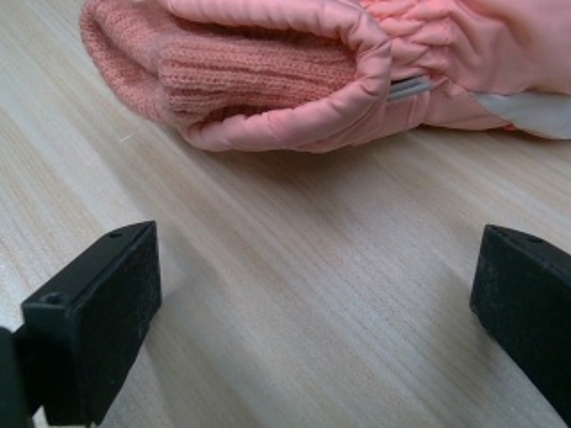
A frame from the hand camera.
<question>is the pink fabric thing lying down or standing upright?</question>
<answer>it's lying down flat on the surface.</answer>
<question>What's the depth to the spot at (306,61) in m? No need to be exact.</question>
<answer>0.09 meters</answer>
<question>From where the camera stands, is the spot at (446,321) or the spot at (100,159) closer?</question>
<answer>the spot at (446,321)</answer>
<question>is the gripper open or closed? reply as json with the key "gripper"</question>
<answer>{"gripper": "open"}</answer>
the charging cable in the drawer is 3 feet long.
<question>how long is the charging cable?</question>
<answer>the charging cable is 3 feet long.</answer>
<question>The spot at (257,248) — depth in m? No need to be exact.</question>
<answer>0.11 meters</answer>
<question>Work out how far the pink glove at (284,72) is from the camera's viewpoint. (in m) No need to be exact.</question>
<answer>0.08 meters</answer>
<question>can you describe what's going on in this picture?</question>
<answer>two black gripper jaws are spread apart over a light wood-grain surface. at the top of the view there's a pink padded fabric item with a knitted cuff or lining and a pale grey strip, partly cut off by the edge of the photo.</answer>
